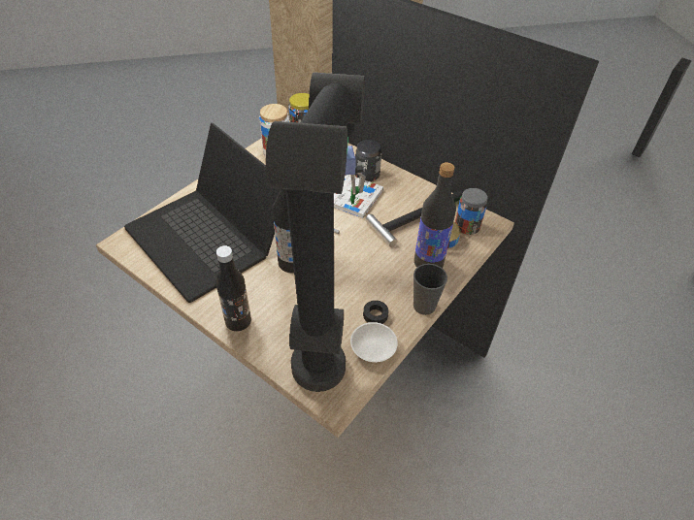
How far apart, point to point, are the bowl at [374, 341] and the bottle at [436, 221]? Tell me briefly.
~30 centimeters
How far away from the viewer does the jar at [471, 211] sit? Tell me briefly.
Approximately 139 centimeters.
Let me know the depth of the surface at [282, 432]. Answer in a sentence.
That's 205 centimeters.
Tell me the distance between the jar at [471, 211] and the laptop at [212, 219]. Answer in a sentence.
The distance is about 68 centimeters.
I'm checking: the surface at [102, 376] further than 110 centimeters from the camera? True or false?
True
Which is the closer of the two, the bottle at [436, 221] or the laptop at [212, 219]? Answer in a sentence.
The closer one is the bottle.
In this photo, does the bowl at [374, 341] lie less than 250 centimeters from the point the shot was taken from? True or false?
True
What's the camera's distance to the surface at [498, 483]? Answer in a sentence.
Its depth is about 195 centimeters.
